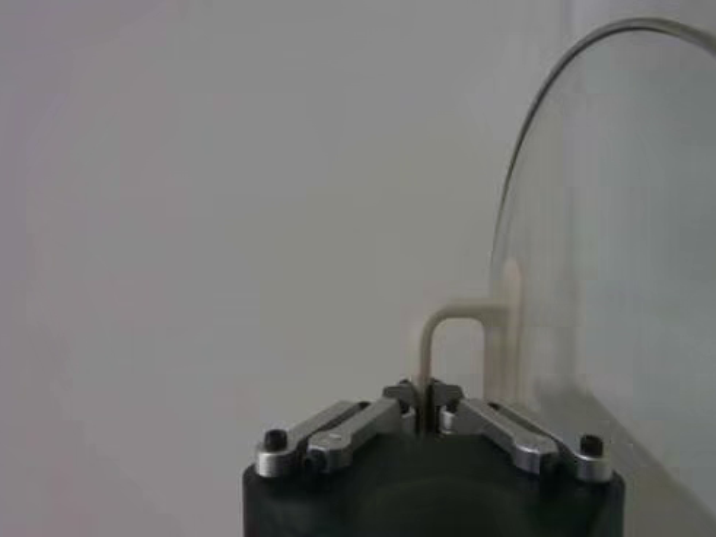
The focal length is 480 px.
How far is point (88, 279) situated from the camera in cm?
57.7

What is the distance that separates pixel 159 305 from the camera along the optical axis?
22.51 inches

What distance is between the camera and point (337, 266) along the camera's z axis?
0.550 m

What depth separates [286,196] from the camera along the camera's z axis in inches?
21.67

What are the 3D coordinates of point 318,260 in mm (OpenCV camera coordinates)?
(-44, -9, 552)

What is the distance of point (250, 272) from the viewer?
1.837ft

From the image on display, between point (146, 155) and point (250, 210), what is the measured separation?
0.132 meters

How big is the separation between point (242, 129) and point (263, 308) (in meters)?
0.202

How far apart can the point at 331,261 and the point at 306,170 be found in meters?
0.106

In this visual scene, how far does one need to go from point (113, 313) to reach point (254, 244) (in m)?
0.183

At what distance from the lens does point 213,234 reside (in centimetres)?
56.1

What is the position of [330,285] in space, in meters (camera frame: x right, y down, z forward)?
(-0.030, 0.019, 0.552)

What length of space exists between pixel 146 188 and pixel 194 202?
0.056 m

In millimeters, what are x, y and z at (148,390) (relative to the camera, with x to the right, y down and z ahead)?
(-243, 142, 580)

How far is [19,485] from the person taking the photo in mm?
600

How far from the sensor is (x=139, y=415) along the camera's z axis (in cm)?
58.3

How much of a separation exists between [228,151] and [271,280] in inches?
6.02

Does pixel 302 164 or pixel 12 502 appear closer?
pixel 302 164

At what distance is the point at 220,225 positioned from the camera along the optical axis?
22.02 inches
